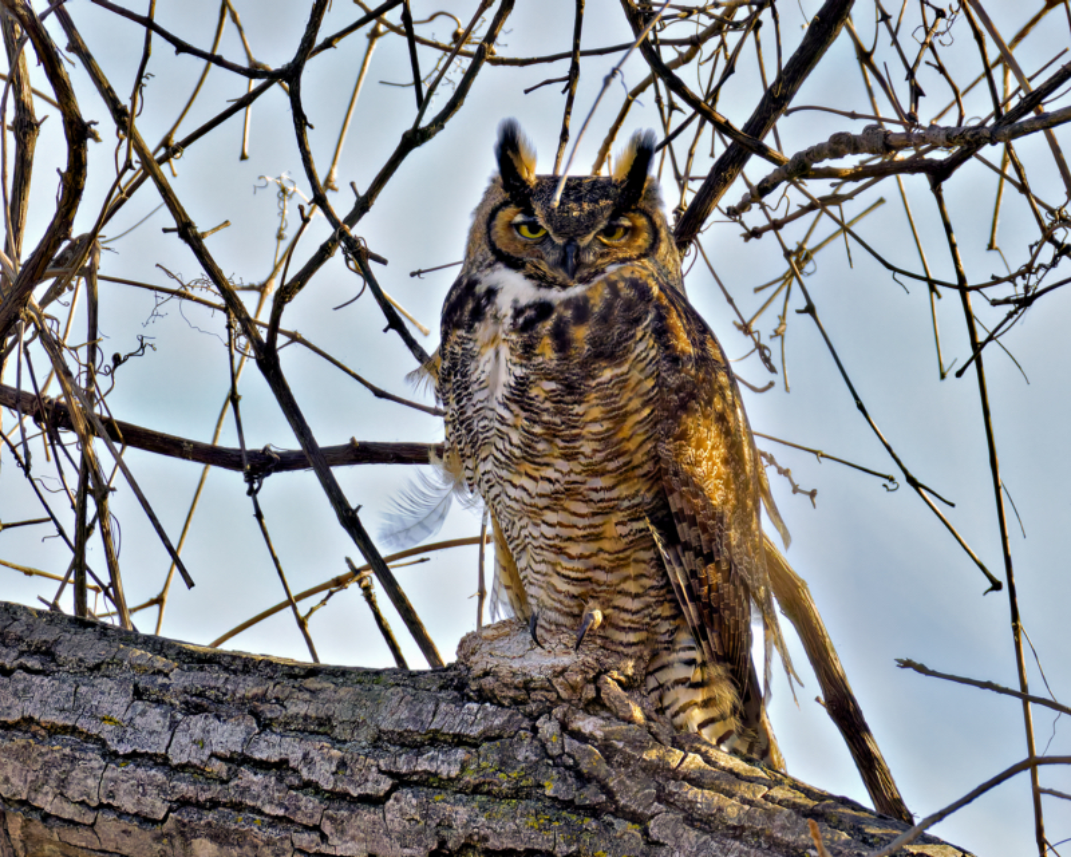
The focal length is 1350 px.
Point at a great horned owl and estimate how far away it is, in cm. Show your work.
Location: (608, 437)
Edge pixels: (506, 121), (726, 747)
Size in the image = √((726 − 506)² + (747 − 121)²) = 664 px
Actual size ≈ 51.0 cm
Depth = focal length × actual size ÷ size in the image = 1350 × 51.0 ÷ 664 = 103.7 cm
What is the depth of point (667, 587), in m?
1.033
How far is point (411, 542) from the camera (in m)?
1.155
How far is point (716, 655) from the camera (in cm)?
102.9
